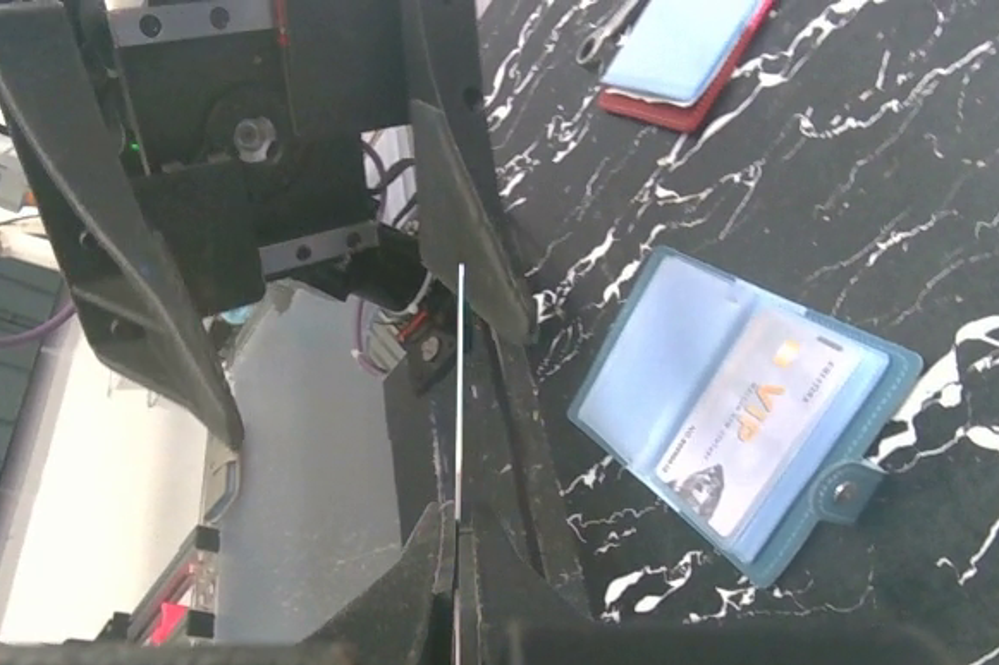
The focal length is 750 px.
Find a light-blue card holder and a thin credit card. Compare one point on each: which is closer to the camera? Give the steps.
Light-blue card holder: at (690, 308), depth ≈ 35.4 cm
Thin credit card: at (790, 361), depth ≈ 30.2 cm
Depths: 30.2 < 35.4
Closer to the camera: thin credit card
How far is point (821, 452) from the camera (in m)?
0.280
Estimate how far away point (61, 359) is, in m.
2.602
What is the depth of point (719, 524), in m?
0.307
